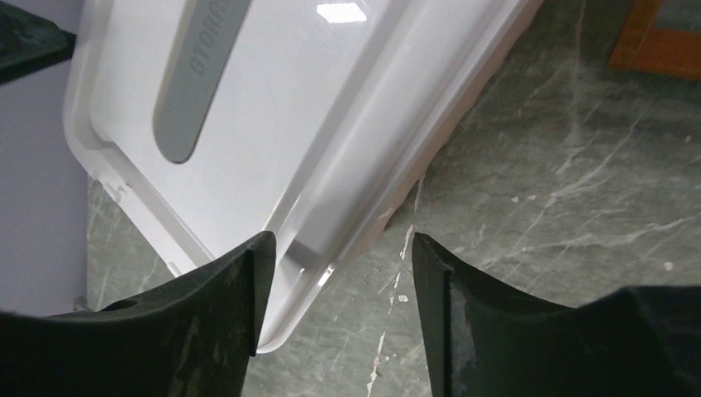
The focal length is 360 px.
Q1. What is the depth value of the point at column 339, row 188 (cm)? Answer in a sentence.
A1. The point at column 339, row 188 sits 13.7 centimeters from the camera.

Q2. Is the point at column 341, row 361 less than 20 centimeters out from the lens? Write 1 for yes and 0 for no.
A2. 0

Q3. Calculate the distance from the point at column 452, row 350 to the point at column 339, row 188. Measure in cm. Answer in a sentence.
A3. The actual distance between the point at column 452, row 350 and the point at column 339, row 188 is close to 7.1 centimeters.

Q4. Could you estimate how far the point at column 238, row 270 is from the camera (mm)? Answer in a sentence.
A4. Looking through the camera, the point at column 238, row 270 is about 107 millimeters away.

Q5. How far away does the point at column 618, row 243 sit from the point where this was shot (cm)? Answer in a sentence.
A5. From the lens, the point at column 618, row 243 is about 22.4 centimeters away.

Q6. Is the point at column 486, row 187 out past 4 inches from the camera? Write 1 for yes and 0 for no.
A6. 1

